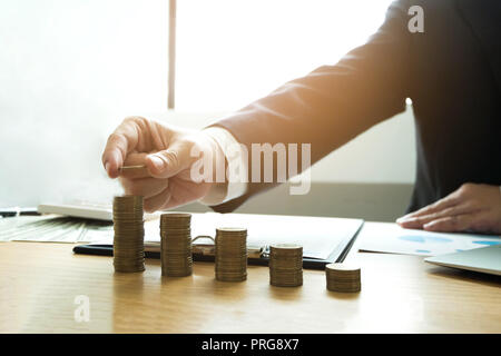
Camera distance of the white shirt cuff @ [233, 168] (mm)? Close to 717 millimeters.
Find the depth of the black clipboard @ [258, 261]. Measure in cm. Close to 56.8 centimeters.
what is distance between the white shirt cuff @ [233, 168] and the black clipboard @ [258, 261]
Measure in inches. Looks like 6.9 inches.
